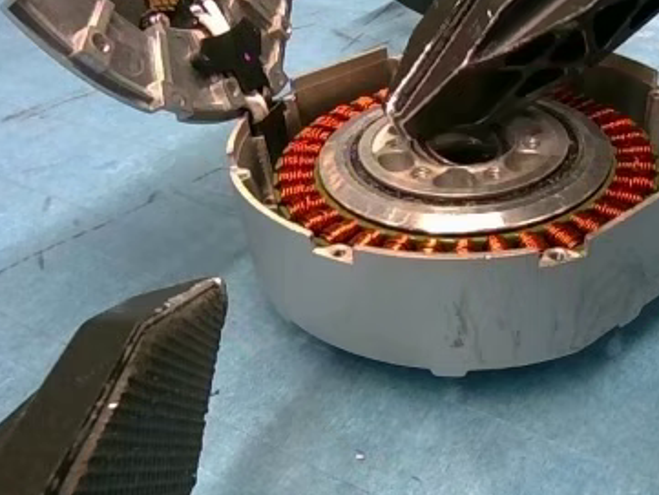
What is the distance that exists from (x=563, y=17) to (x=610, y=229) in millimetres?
45

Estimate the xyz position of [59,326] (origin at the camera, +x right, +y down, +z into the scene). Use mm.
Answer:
(-59, 17, 166)

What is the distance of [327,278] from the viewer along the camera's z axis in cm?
12.2

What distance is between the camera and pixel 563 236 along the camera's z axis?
0.12 m

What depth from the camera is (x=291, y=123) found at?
0.17m

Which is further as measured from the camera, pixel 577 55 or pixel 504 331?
pixel 577 55

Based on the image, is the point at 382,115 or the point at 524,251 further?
the point at 382,115

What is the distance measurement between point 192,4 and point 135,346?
0.345 ft

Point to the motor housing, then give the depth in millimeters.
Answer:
[464,234], 127 millimeters

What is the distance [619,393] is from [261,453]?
66 millimetres

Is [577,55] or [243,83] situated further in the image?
[243,83]

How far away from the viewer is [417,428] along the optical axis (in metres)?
0.13

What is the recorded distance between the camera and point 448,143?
146mm

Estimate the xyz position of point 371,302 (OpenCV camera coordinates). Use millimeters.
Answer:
(7, 9, 120)

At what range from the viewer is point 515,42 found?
13.3 centimetres

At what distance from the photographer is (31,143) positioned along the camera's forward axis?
0.809 ft

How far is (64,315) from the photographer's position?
0.17 metres
